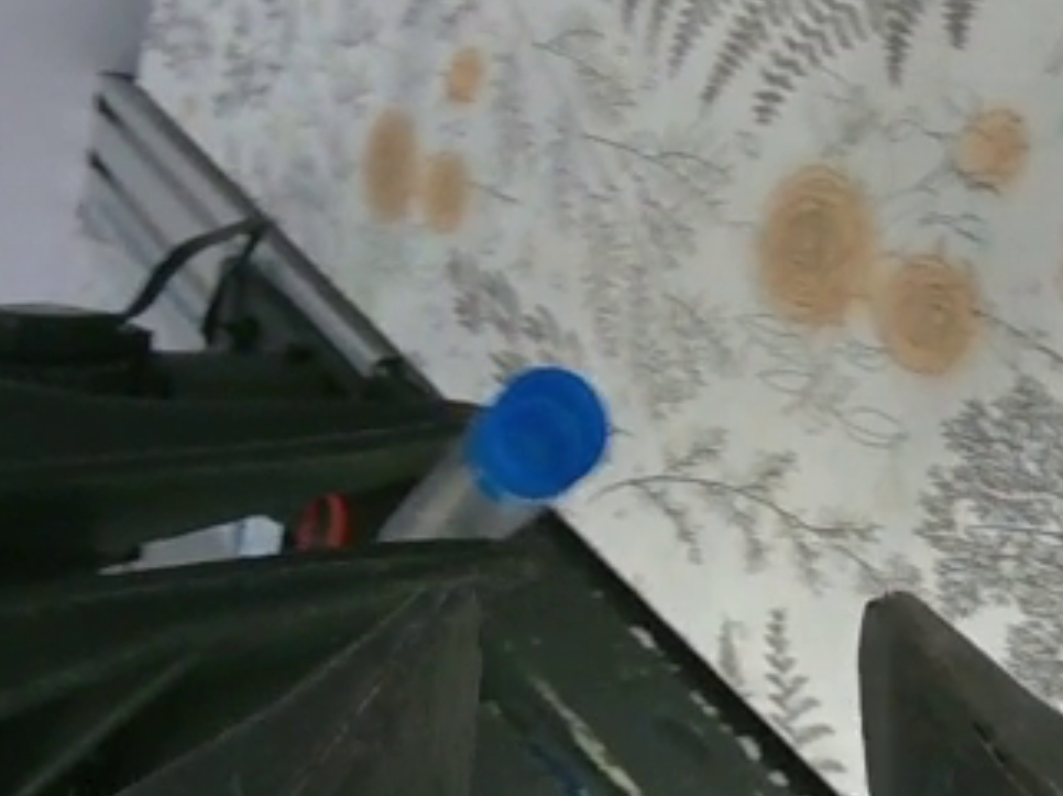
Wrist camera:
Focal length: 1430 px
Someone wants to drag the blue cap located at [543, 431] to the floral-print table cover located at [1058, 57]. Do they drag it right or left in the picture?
right
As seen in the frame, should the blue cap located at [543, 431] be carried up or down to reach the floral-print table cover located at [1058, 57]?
up
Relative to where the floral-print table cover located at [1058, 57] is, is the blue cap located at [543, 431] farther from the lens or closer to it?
closer
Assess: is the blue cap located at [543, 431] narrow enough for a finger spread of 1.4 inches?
yes
